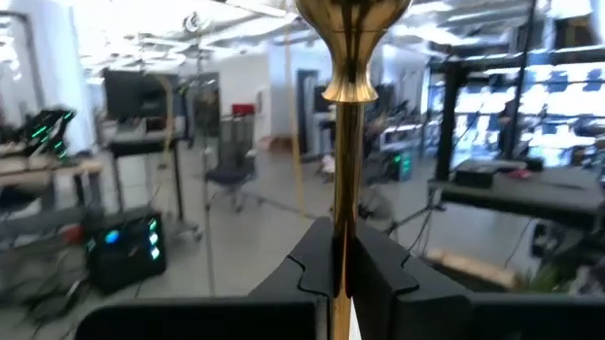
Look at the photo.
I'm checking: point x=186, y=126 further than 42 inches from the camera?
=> Yes.
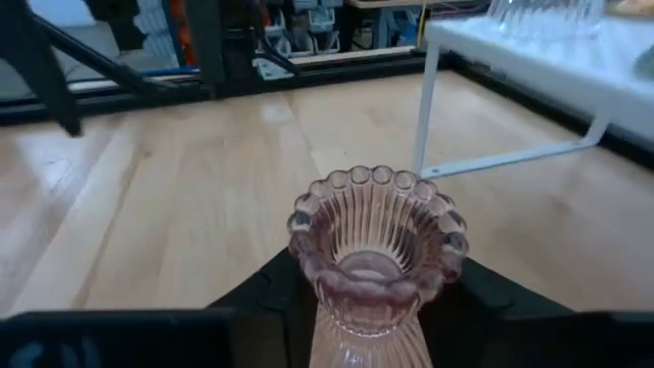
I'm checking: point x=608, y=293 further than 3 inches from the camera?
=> Yes.
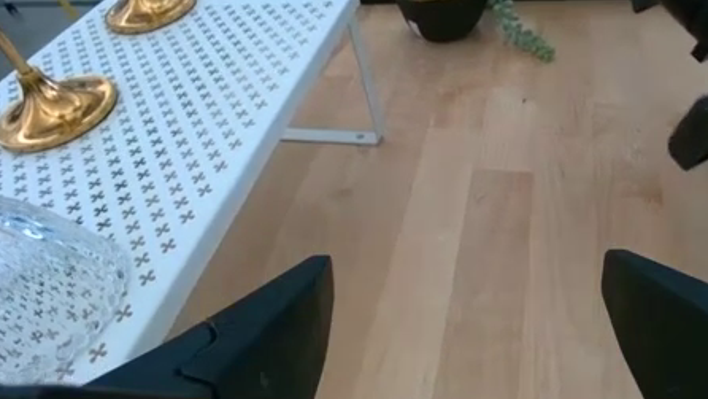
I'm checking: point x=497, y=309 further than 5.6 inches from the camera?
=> Yes.
